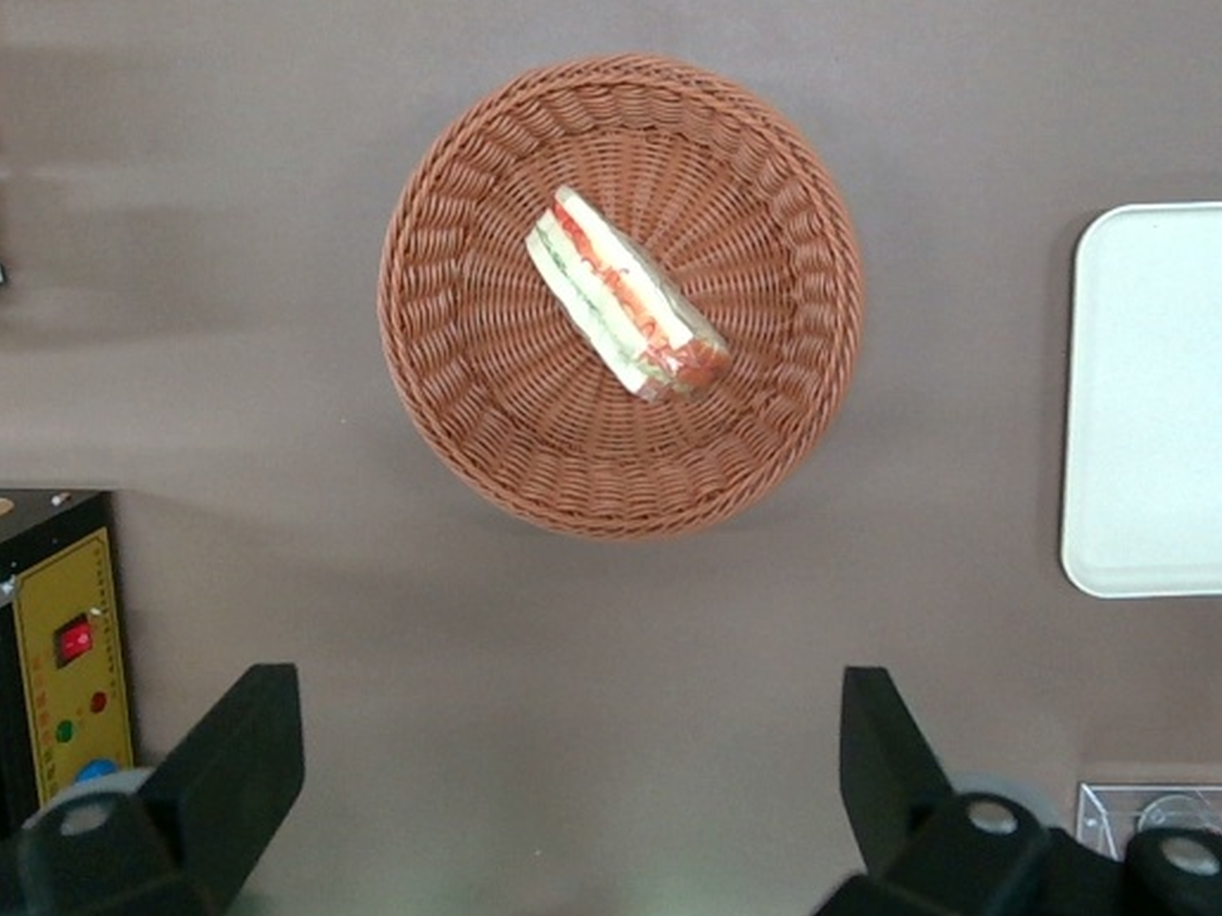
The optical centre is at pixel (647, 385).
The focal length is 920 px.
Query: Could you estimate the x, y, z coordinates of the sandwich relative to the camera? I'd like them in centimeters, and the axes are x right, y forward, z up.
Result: (-1.3, 50.7, 4.8)
